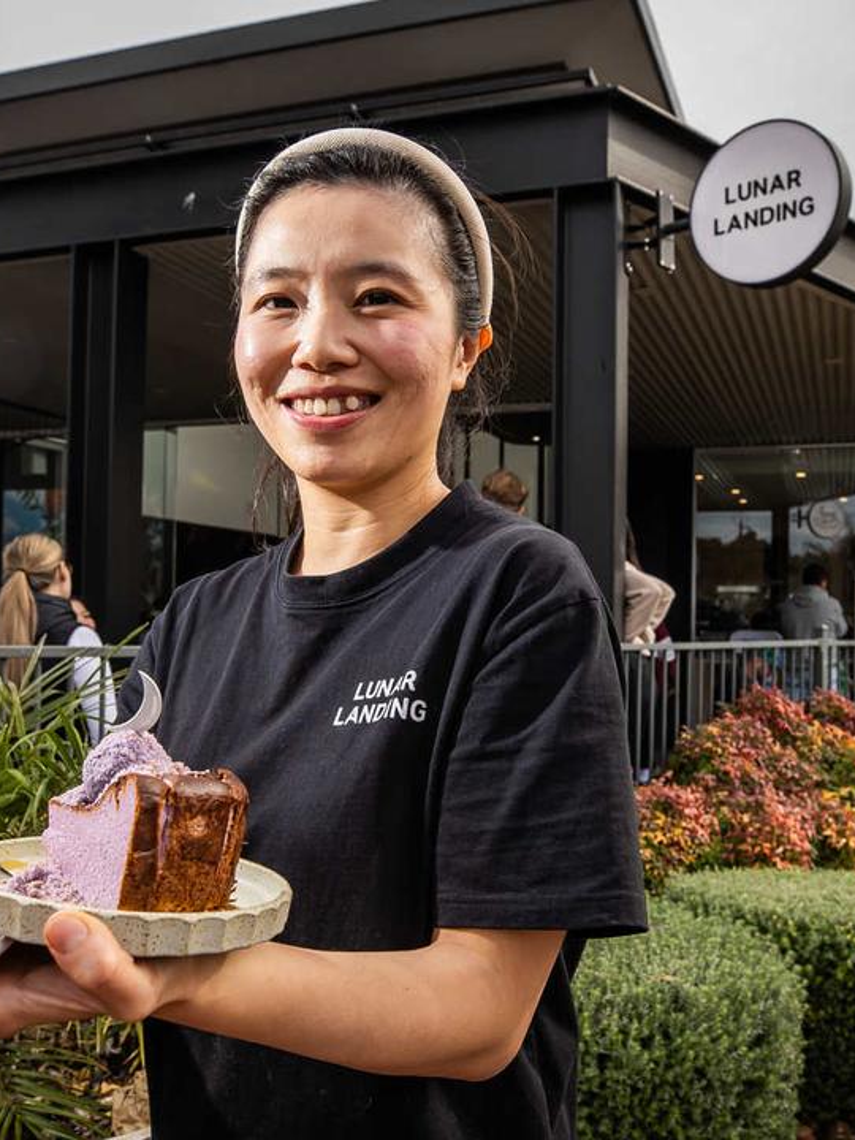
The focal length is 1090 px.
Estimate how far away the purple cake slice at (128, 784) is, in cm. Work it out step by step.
Endpoints: (7, 882), (237, 880)
Real span ≈ 17.3 cm
Apparent span = √((237 - 7)² + (882 - 880)²) = 230 px
Depth = focal length × real span / apparent span = 1090 × 17.3 / 230 = 82.0 cm
